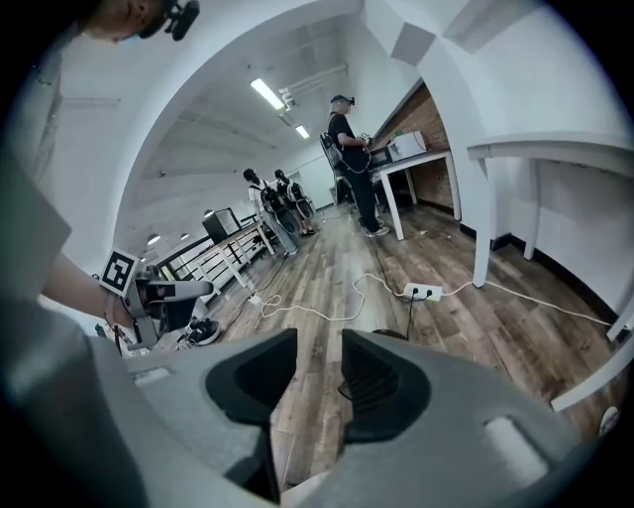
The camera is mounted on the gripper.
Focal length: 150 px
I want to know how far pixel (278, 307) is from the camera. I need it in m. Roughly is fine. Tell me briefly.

Pixel (278, 307) sits 1.35 meters from the camera.

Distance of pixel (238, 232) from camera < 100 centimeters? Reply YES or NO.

NO

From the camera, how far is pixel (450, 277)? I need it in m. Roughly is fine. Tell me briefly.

From the viewpoint of this photo, pixel (450, 277) is 0.78 meters away.

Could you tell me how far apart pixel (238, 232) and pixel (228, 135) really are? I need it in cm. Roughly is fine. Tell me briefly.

From pixel (238, 232) to pixel (228, 135) it is 327 centimeters.

